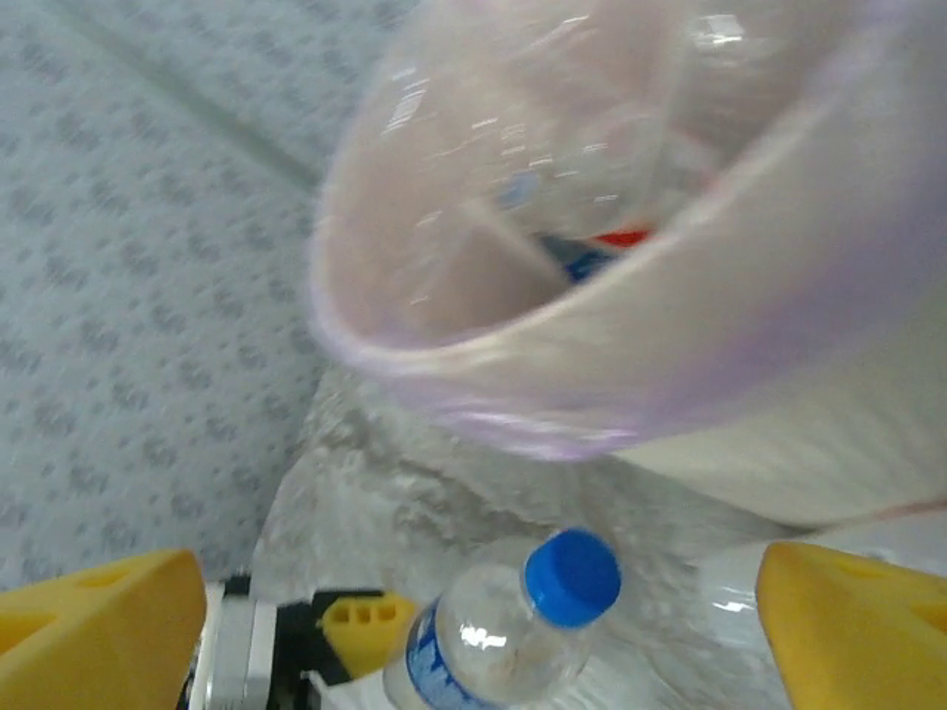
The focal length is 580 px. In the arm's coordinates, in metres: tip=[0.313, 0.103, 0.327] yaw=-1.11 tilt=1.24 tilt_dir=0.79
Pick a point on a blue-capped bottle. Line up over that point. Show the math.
Blue-capped bottle: pixel (500, 642)
Spot straight below the gripper: below the picture
Gap right in the picture ≈ -0.092 m
Gap up in the picture ≈ 0.020 m
Picture right, in the arm's axes = (cos(yaw), sin(yaw)) = (cos(-1.11), sin(-1.11)) = (0.445, -0.896)
Picture up, in the arm's axes = (-sin(yaw), cos(yaw)) = (0.896, 0.445)
Move = gap right × picture right + gap up × picture up = -0.092 × (0.445, -0.896) + 0.020 × (0.896, 0.445) = (-0.023, 0.091) m
Target = tip + move = (0.313, 0.103) + (-0.023, 0.091) = (0.290, 0.194) m
Distance to move = √((-0.023)² + 0.091²) = 0.094 m
Lined up already (within 0.02 m)? 0.094 ≥ 0.02, so no
